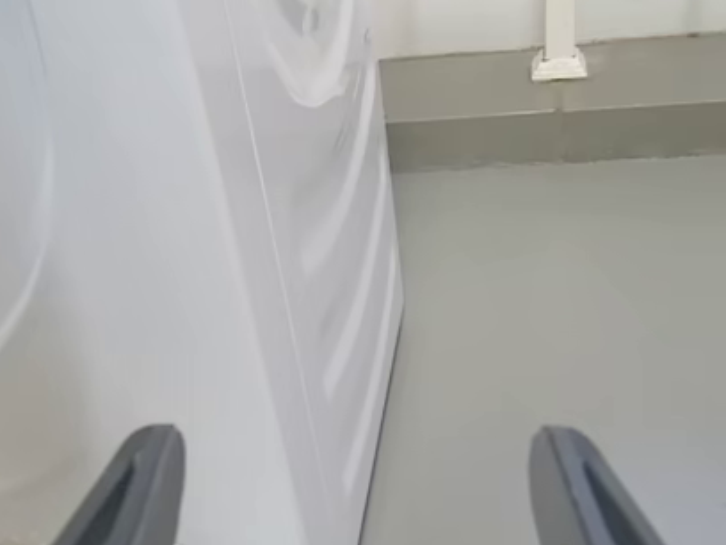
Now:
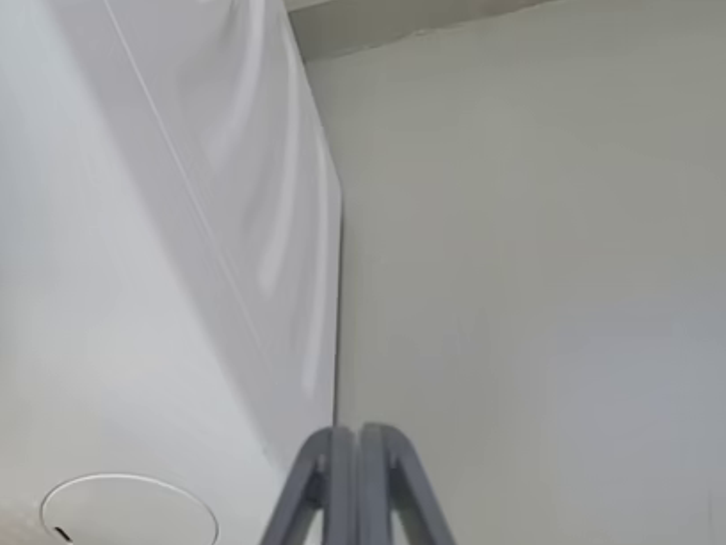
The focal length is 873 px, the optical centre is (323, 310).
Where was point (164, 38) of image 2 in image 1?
[286, 153]
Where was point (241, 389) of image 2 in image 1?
[291, 483]
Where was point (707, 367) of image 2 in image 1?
out of view
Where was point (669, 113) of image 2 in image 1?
out of view
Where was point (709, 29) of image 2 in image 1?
out of view
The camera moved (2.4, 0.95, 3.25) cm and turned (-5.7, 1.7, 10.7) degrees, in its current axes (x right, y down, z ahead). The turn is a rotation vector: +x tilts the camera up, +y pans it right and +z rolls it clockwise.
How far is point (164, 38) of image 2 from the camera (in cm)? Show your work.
Match in image 1: (286, 153)
Lens distortion: small
With the camera's turn undone = (286, 153) rotated by (5.7, -1.7, -10.7) degrees = (222, 74)
Disparity in x = 222 − 164 = 58 px
Pixels from centre = 222 − 323 = -101 px
Depth = (focal length × move right − pixels from centre × move ahead) / disparity = (873 × 2.4 − (-101) × 3.25) / 58 = (2095.2 − (-328.25)) / 58 = 2423.45 / 58 = 41.8 cm
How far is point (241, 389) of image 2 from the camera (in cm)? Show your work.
Match in image 1: (291, 483)
Lens distortion: small
With the camera's turn undone = (291, 483) rotated by (5.7, -1.7, -10.7) degrees = (290, 400)
Disparity in x = 290 − 241 = 49 px
Pixels from centre = 290 − 323 = -33 px
Depth = (focal length × move right − pixels from centre × move ahead) / disparity = (873 × 2.4 − (-33) × 3.25) / 49 = (2095.2 − (-107.25)) / 49 = 2202.45 / 49 = 44.9 cm
